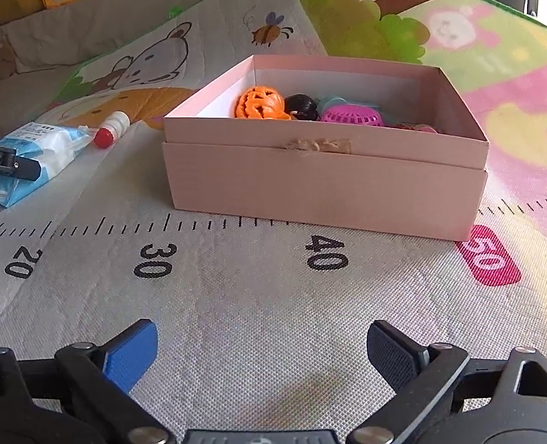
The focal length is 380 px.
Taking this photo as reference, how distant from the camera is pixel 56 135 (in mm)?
306

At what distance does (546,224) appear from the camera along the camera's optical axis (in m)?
0.230

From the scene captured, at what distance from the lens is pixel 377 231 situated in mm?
233

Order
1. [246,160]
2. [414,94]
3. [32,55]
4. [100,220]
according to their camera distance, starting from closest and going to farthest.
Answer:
[246,160] → [100,220] → [414,94] → [32,55]

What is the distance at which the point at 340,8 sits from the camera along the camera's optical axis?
531 millimetres

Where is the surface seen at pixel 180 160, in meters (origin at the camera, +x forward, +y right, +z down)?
(0.238, -0.059, -0.040)

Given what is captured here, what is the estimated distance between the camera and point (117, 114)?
375mm

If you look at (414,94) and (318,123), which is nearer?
(318,123)

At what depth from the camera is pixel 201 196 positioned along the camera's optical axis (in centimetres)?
25.2

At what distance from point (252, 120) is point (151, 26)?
129.5 centimetres

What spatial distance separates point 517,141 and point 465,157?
19.3 cm

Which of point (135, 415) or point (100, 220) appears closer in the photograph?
point (135, 415)

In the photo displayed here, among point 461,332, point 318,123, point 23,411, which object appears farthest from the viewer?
point 318,123

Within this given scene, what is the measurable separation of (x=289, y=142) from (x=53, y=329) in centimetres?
16.9

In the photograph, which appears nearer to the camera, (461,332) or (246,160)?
(461,332)

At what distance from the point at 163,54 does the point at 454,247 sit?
2.353ft

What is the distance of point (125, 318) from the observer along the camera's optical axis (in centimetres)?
18.4

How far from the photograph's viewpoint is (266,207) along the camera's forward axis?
24.3 cm

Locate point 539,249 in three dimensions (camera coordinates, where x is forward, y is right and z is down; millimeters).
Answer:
(213, 181, 17)

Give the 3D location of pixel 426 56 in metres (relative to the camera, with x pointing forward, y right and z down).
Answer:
(0.450, 0.207, -0.223)

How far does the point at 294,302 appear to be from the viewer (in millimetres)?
191

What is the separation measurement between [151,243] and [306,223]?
100 mm

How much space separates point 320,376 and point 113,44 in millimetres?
1522
